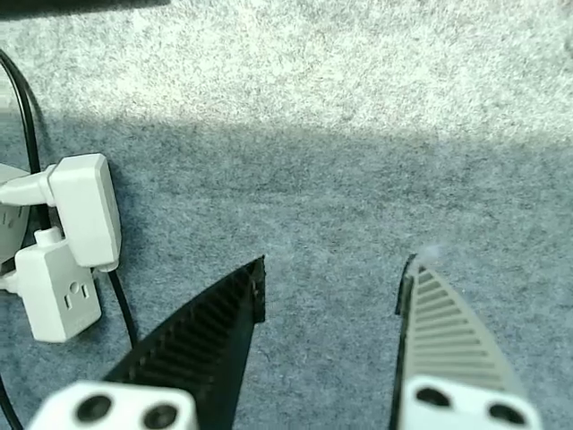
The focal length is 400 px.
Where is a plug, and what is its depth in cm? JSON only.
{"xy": [56, 288], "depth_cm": 19.3}
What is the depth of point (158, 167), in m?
0.200
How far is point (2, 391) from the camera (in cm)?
22.1
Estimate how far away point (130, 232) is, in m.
0.210
